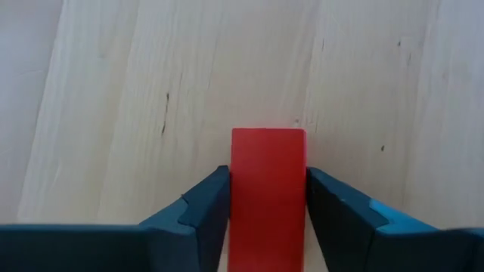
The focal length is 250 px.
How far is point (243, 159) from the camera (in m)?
0.095
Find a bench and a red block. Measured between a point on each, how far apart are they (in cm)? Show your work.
Bench: at (113, 98), depth ≈ 12.0 cm
Red block: at (268, 189), depth ≈ 9.3 cm
Gap across the image ≈ 8.3 cm
Depth gap = 12.0 − 9.3 = 2.7 cm
Straight-line distance = √(gap across the image² + depth gap²) = √(8.3² + 2.7²) = 8.7 cm
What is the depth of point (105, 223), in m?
0.118
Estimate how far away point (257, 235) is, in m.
0.093
